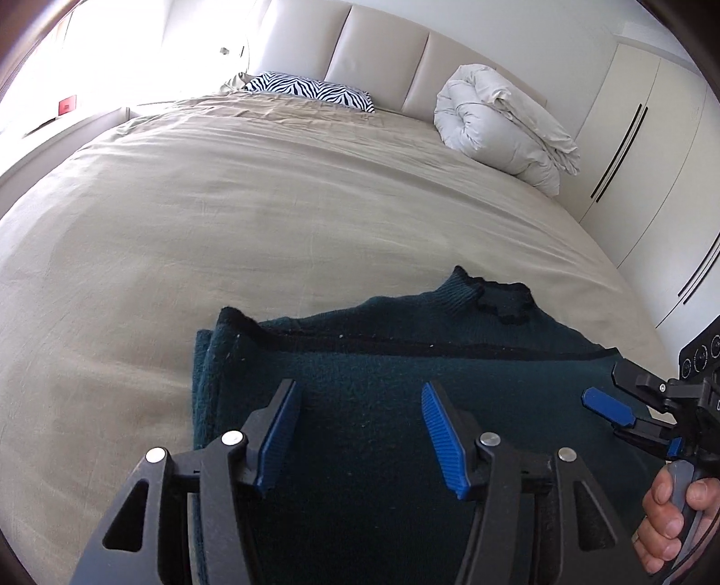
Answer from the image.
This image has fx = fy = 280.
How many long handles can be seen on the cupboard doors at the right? Four long handles can be seen.
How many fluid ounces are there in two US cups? There are 16 US fluid ounces in two US cups.
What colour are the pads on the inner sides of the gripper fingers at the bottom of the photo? The pads are blue.
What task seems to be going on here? Folding a garment on a bed
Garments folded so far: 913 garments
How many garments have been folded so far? So far, 913 garments have been folded.
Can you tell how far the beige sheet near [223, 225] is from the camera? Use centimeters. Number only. 21.8
